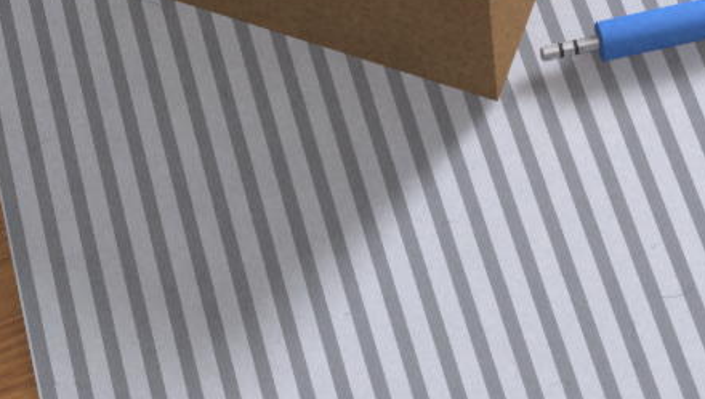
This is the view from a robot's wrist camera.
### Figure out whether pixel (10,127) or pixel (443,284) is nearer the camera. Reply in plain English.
Pixel (443,284).

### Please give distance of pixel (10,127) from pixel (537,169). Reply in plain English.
My estimate is 12.8 centimetres.

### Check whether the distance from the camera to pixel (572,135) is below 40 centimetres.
yes

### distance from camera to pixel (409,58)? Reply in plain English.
Close to 20.9 centimetres.

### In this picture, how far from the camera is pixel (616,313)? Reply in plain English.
19.4 centimetres or so.

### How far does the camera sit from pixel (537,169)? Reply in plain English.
It's 20.7 centimetres away.

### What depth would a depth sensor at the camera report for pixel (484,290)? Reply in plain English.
That's 20.1 centimetres.

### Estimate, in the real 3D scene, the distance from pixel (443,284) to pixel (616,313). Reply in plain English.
3.9 centimetres

